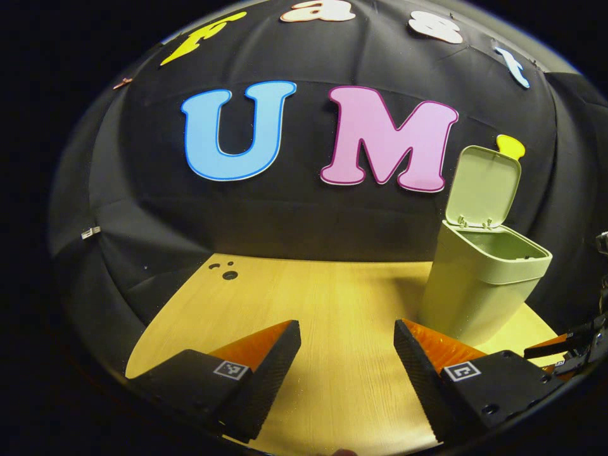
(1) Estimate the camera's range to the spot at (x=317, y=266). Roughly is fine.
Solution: about 26 inches
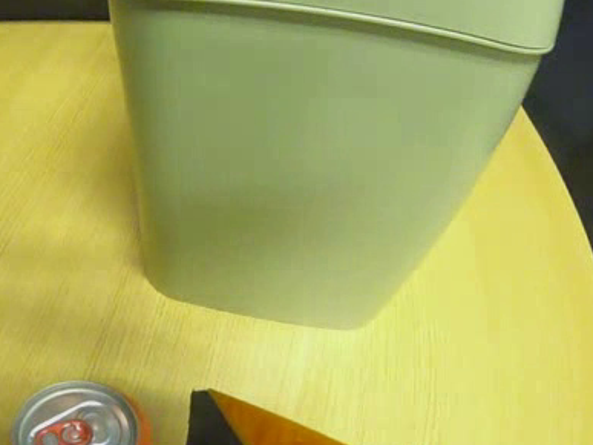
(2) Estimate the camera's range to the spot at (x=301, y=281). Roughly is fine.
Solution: about 12 inches
